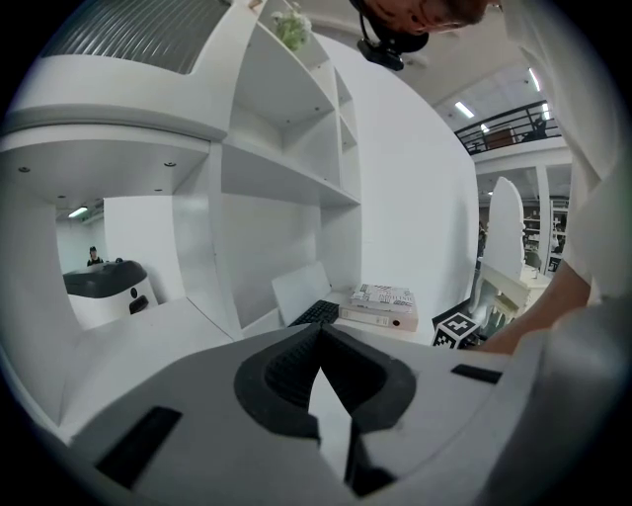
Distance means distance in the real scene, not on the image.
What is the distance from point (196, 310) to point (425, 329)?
708 mm

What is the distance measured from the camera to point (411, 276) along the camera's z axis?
1.10m

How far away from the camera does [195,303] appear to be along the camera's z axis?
0.777ft

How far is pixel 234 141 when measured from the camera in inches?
5.77

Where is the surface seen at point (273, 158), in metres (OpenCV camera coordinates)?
(-0.071, -0.145, 0.207)

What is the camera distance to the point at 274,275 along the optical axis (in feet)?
2.16

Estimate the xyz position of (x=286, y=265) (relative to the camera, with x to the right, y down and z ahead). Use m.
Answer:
(-0.156, 0.072, 0.734)

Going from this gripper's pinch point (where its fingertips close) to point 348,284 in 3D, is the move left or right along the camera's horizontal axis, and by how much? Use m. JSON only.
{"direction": "right", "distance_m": 0.166}

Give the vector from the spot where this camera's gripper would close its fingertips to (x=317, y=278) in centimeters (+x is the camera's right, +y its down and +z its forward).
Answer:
(-1.2, 9.6, 69.6)

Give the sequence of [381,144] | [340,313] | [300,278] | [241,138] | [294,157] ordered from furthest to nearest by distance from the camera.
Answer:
[381,144] > [300,278] > [340,313] > [294,157] > [241,138]

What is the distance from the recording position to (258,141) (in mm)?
433

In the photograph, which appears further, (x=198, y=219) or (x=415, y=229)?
(x=415, y=229)

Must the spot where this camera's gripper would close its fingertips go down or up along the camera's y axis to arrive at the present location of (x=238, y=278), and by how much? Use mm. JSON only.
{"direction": "down", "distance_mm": 46}

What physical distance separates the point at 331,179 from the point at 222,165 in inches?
14.31

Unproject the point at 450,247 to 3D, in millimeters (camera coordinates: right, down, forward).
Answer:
(1344, -34, 1222)

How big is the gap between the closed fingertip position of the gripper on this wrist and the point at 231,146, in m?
0.22

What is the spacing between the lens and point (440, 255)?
1182 mm

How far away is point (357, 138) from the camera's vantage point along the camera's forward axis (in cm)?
66.1

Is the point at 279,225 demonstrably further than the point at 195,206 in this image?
Yes

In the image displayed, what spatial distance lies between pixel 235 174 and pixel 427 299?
5.481 ft

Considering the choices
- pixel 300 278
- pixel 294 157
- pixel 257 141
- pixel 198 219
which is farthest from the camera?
pixel 300 278

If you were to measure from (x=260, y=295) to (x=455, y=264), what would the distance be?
1882mm

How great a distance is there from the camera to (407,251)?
1051 mm

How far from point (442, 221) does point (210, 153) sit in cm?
162.8

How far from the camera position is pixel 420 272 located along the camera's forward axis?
112.7 centimetres

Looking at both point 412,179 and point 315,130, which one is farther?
point 412,179

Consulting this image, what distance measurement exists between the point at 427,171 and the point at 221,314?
1.53 metres
